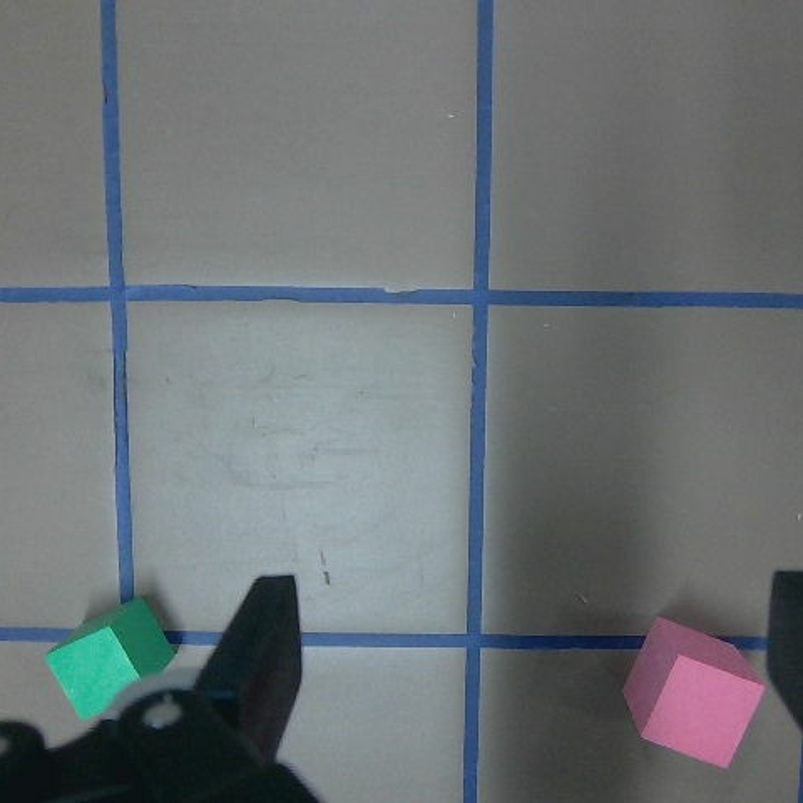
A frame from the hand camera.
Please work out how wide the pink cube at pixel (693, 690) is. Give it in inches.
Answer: Approx. 3.2 in
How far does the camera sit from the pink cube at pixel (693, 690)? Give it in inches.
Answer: Approx. 18.9 in
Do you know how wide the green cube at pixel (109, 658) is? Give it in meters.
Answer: Approx. 0.047 m
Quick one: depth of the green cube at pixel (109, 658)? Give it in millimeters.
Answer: Approx. 484 mm
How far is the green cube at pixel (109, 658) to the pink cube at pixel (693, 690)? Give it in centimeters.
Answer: Approx. 36.1 cm
